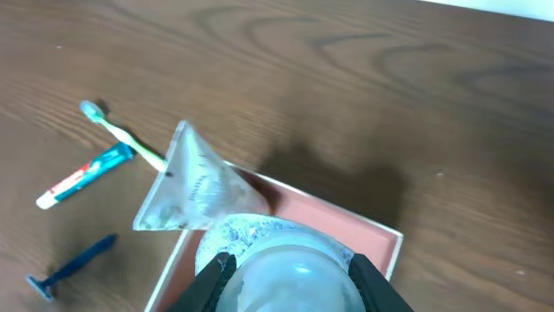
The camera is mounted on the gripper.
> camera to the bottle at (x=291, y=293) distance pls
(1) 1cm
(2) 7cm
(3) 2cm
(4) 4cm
(2)
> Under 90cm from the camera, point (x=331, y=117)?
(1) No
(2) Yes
(2)
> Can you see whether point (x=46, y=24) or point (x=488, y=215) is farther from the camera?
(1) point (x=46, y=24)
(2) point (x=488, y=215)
(1)
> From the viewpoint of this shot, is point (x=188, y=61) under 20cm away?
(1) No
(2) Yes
(1)
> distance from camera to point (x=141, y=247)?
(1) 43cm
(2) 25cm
(1)
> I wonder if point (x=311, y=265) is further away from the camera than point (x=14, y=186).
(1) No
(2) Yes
(1)
